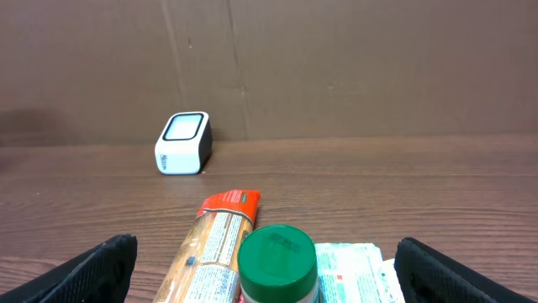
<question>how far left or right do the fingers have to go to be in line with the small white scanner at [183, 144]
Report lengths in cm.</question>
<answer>left 15.9 cm</answer>
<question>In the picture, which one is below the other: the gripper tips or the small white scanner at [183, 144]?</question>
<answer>the gripper tips</answer>
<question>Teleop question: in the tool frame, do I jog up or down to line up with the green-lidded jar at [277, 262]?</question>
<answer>down</answer>
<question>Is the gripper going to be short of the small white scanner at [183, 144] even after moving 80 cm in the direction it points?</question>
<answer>no</answer>
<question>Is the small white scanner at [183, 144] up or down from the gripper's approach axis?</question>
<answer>down</answer>
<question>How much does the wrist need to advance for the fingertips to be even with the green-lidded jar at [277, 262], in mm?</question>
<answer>roughly 86 mm</answer>
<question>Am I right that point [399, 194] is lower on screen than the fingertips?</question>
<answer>no</answer>
